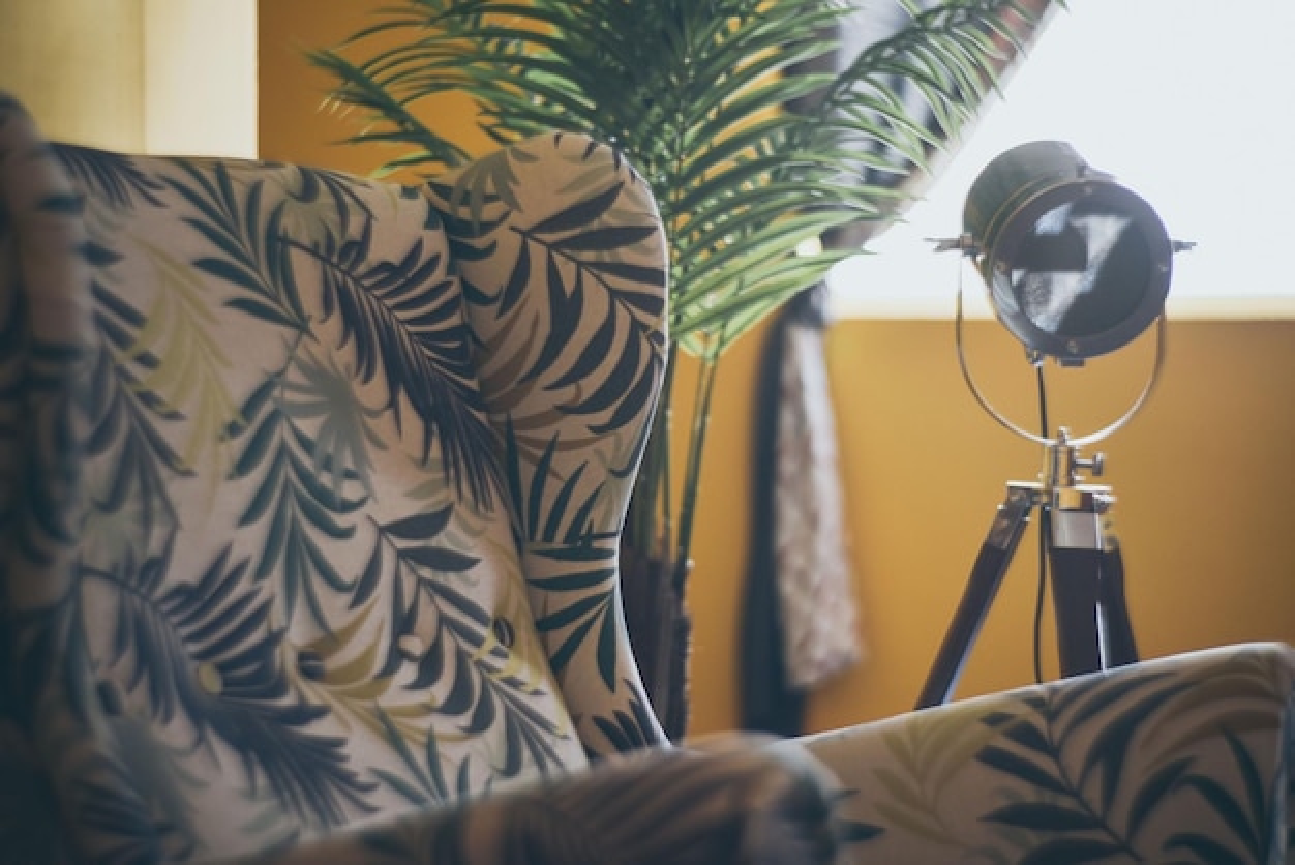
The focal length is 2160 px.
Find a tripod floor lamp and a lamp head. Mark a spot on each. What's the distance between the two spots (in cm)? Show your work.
Tripod floor lamp: pixel (1064, 315), depth ~ 238.8 cm
Lamp head: pixel (1066, 253), depth ~ 236.3 cm
Difference in the image plane ~ 6.6 cm
Depth difference = 238.8 - 236.3 = 2.5 cm
Distance = sqrt(difference in the image plane**2 + depth difference**2) = sqrt(6.6**2 + 2.5**2) = 7.1 cm
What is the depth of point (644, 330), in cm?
194.6
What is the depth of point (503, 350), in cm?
196.5
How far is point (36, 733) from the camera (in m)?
1.56
